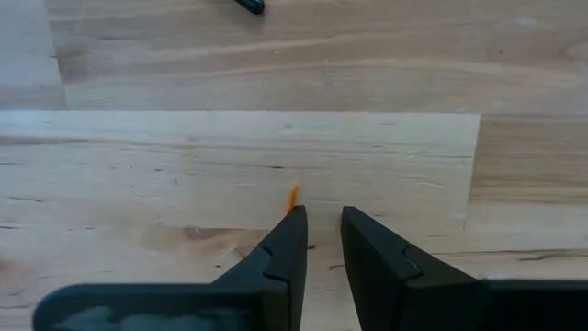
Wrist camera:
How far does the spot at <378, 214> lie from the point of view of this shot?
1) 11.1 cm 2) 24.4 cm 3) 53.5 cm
1)
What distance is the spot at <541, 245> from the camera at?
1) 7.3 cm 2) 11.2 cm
2)
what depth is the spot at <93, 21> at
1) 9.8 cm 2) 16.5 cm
1)
